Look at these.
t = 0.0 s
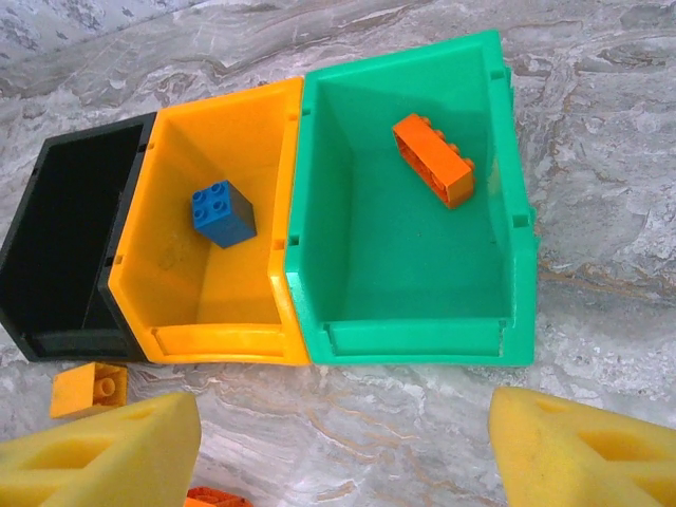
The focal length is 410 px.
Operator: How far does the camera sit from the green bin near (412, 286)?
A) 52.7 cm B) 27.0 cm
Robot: B
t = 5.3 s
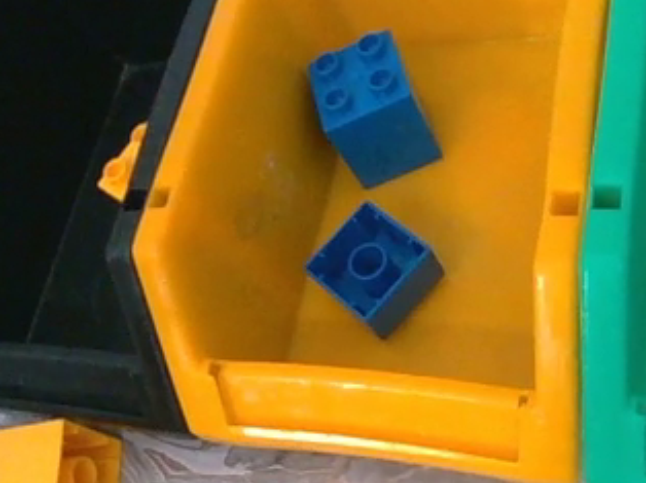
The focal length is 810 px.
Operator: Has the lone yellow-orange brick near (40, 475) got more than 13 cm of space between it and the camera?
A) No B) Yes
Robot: B
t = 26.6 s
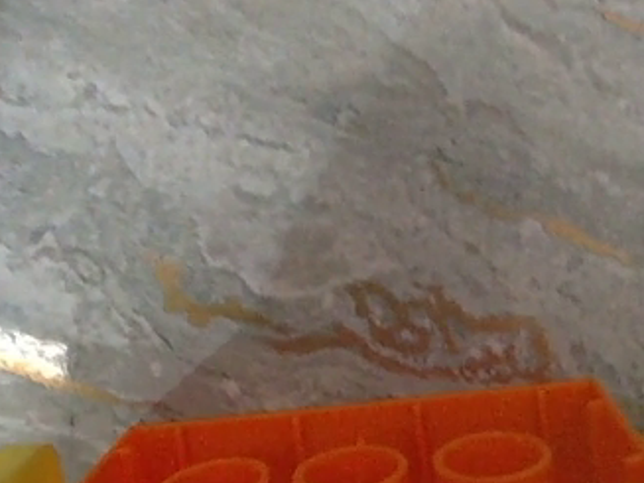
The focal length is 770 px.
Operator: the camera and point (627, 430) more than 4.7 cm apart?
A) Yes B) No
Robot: A
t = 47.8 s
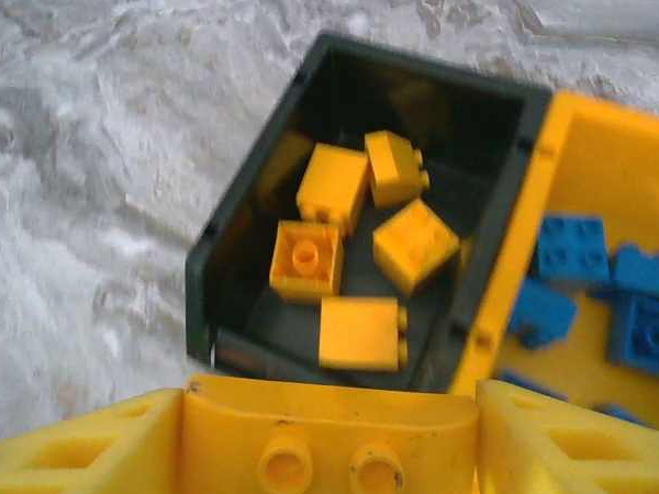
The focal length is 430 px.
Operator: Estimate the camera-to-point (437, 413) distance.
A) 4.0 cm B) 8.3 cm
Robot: B
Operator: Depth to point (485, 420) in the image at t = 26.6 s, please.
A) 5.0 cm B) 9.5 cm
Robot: B
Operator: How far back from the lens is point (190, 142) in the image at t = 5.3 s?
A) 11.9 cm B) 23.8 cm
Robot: B
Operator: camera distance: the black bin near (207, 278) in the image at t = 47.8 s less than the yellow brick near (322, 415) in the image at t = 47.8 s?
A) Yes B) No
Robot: B
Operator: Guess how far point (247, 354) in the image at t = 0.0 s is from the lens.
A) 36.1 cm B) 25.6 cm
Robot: B
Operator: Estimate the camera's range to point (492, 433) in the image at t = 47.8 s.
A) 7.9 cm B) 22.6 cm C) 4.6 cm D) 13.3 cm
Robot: A
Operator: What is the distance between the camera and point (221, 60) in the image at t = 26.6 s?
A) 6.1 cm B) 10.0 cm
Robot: B
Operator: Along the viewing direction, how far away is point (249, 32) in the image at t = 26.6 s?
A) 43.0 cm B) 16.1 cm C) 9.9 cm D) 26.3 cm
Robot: C
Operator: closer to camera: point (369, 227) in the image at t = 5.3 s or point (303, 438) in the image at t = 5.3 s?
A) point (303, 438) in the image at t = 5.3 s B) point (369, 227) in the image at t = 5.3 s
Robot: A
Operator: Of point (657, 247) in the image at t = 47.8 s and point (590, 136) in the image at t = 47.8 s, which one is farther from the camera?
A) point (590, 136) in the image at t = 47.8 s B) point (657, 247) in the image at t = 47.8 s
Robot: B
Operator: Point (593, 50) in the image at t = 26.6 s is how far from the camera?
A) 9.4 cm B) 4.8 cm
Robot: A
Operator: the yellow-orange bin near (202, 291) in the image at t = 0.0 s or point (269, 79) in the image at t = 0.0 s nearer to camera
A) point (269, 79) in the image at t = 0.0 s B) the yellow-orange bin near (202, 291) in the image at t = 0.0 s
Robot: B
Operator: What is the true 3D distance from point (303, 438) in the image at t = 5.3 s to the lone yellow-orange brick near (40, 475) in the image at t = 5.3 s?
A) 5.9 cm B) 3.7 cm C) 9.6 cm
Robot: C
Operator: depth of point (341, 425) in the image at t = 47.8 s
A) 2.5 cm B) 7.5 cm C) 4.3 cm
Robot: B
